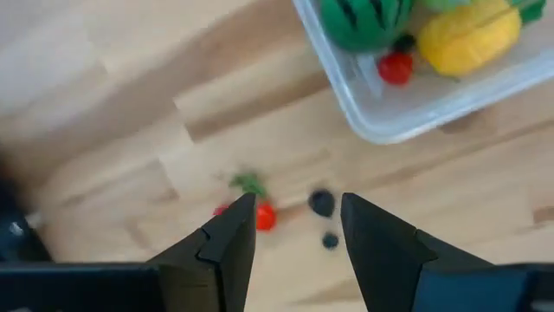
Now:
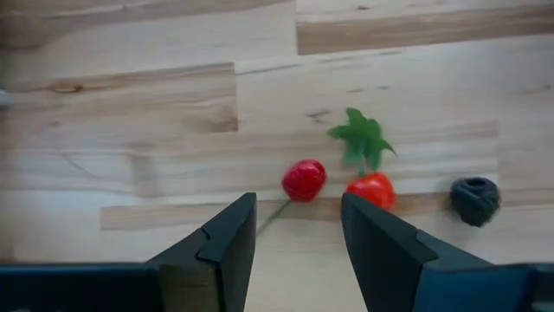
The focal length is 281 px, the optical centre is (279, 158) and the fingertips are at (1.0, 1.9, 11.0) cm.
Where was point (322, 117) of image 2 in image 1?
[222, 175]
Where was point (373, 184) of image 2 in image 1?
[260, 211]
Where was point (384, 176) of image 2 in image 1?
[267, 202]
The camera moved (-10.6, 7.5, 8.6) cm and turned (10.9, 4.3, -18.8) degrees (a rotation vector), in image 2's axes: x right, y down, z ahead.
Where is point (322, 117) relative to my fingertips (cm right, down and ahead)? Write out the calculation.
In image 1: (222, 175)
Lens distortion: small
Without the rotation = (222, 175) rotated by (-10.9, -4.3, 18.8) degrees = (187, 206)
Disparity in x = 187 - 322 = -135 px
Pixels from centre = 187 - 279 = -92 px
Depth = (focal length × move right - pixels from centre × move ahead) / disparity = (281 × (-10.6) - (-92) × 8.6) / (-135) = (-2978.6 - (-791.2)) / (-135) = -2187.4 / (-135) = 16.2 cm
Right of the camera = (x - centre x) × depth / focal length = (322 - 279) × 16.2 / 281 = 2.5 cm
Down from the camera = (y - centre y) × depth / focal length = (117 - 158) × 16.2 / 281 = -2.4 cm
Offset = (right, down, depth) - fingertips = (2.5, -2.4, 16.2) - (1.0, 1.9, 11.0) = (1.5, -4.3, 5.2) cm
If I closed now, would that point be between the fingertips? no
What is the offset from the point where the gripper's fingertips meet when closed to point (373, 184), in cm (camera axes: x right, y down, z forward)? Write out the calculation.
In image 1: (260, 211)
Lens distortion: small
Without the rotation = (260, 211) rotated by (-10.9, -4.3, 18.8) degrees = (211, 256)
Disparity in x = 211 - 373 = -162 px
Pixels from centre = 211 - 279 = -68 px
Depth = (focal length × move right - pixels from centre × move ahead) / disparity = (281 × (-10.6) - (-68) × 8.6) / (-162) = (-2978.6 - (-584.8)) / (-162) = -2393.8 / (-162) = 14.8 cm
Right of the camera = (x - centre x) × depth / focal length = (373 - 279) × 14.8 / 281 = 5.0 cm
Down from the camera = (y - centre y) × depth / focal length = (184 - 158) × 14.8 / 281 = 1.4 cm
Offset = (right, down, depth) - fingertips = (5.0, 1.4, 14.8) - (1.0, 1.9, 11.0) = (4.0, -0.5, 3.8) cm
If I closed now, would that point be between the fingertips? no
